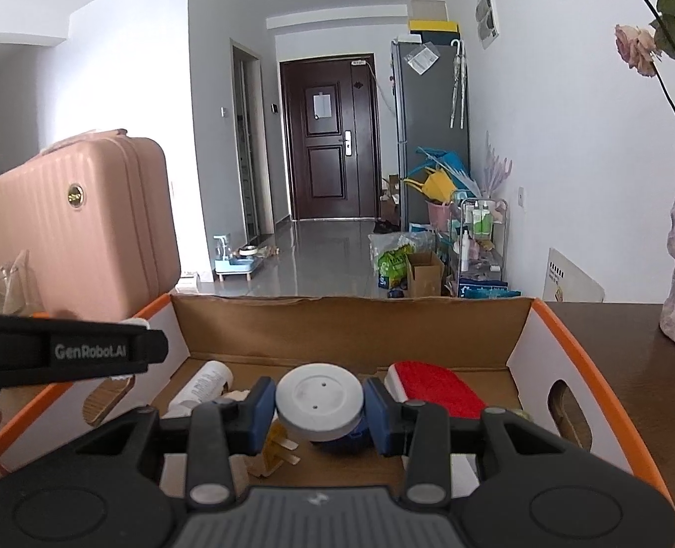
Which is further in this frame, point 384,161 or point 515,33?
point 384,161

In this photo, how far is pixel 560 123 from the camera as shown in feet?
3.462

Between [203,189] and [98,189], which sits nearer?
[98,189]

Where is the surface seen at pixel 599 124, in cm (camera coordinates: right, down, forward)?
(75.7, -44.5, 79.8)

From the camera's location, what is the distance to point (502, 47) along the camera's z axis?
1.503 metres

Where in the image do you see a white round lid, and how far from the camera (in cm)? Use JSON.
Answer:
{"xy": [319, 407], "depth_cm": 12.8}

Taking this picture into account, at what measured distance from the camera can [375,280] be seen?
106.28 inches

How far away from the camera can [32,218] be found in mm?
332

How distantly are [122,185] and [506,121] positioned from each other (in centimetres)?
186.7

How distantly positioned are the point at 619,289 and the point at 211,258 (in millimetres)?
2666

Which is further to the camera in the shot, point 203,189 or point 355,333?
point 203,189

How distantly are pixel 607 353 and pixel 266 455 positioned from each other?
34.4 centimetres

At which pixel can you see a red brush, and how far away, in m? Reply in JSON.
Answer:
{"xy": [432, 385], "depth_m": 0.215}

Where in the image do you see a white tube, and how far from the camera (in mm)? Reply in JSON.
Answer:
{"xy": [202, 385], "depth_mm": 252}

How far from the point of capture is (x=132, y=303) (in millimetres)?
375

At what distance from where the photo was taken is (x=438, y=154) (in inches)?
96.36

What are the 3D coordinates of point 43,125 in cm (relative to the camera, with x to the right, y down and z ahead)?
(-275.6, -149.3, 245.0)

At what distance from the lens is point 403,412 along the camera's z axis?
0.321 ft

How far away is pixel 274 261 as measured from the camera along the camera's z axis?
326.1 centimetres

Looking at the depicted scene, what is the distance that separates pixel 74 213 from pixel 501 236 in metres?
1.824
